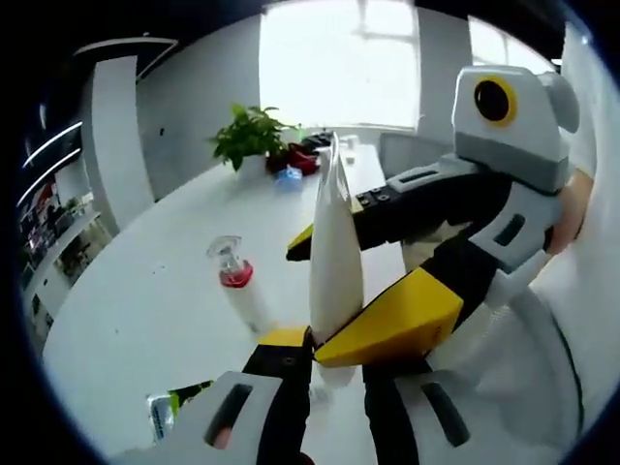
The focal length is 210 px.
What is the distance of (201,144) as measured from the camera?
6.755 ft

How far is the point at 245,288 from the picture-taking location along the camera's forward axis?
0.724 feet

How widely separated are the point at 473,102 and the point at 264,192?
0.775m

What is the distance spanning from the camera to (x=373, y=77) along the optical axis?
62.21 inches

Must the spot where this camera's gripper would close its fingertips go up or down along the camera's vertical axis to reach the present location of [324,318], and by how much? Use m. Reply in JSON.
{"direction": "up", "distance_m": 0.019}

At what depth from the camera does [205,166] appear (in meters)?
2.235

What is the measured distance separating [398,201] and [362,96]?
2.195 metres

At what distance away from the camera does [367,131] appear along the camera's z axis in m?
1.906

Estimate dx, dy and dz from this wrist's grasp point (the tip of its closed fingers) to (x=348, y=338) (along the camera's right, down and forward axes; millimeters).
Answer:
(8, -19, -65)

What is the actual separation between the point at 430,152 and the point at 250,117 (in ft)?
3.711

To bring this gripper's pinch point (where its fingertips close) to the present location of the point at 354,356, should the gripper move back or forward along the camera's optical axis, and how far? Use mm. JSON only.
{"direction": "back", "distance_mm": 66}

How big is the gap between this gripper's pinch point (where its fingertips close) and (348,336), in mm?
67

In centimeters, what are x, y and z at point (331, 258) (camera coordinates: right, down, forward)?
(0.1, 0.7, 7.6)

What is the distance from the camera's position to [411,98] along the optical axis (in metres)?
1.638

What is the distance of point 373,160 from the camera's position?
1135mm

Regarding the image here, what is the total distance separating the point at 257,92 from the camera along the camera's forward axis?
1.741 m

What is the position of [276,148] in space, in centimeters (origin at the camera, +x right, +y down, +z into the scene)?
(-24.7, -41.4, 85.4)

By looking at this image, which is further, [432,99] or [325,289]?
[432,99]

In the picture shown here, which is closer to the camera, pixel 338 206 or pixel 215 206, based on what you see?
pixel 338 206

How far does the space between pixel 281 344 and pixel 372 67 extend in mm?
2332

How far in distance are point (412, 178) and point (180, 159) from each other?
10.313ft

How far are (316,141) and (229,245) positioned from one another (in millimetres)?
1241

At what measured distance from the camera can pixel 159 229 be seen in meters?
0.573

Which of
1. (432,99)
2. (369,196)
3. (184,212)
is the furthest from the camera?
(432,99)

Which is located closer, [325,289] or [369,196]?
[325,289]

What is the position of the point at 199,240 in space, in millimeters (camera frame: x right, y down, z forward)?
(-377, 5, 502)

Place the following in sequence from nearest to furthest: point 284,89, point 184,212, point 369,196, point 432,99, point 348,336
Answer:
point 348,336, point 369,196, point 184,212, point 432,99, point 284,89
